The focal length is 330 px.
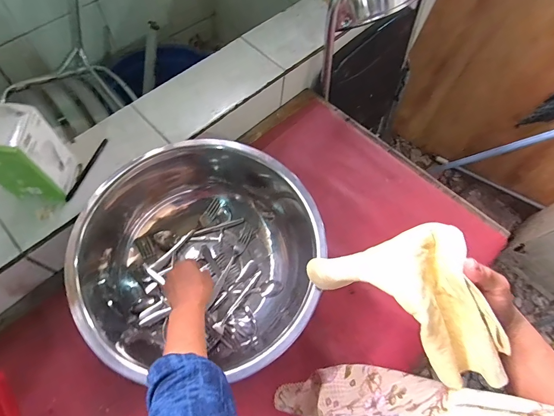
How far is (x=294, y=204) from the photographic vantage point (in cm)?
56.4

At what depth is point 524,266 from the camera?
4.535 ft

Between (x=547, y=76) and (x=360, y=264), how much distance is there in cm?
131.2

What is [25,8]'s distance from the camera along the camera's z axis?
1.098m

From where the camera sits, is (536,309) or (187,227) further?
(536,309)

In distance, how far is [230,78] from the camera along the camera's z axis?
2.305 feet

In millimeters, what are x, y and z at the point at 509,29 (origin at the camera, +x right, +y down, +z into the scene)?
(779, -604, 1180)

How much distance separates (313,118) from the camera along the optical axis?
2.529ft

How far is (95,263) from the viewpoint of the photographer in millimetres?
501

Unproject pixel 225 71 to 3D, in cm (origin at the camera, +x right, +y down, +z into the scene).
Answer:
(-11.4, -29.7, 71.3)

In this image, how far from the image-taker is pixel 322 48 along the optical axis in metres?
0.736

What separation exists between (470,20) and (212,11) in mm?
1086

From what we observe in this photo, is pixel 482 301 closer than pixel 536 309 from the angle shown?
Yes

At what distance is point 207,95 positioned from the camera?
684 millimetres

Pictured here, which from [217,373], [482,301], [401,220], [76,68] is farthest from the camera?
[76,68]

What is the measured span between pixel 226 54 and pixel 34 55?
994 mm

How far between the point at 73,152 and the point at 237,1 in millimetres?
1311

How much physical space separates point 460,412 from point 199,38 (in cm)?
178.4

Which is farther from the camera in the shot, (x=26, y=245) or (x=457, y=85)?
(x=457, y=85)

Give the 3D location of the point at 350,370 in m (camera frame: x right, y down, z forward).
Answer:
(0.108, 0.241, 0.509)

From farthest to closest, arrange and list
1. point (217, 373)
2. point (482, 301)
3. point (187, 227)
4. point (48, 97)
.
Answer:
point (48, 97) → point (187, 227) → point (217, 373) → point (482, 301)

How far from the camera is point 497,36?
4.002ft

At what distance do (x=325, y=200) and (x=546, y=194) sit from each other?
119.8cm
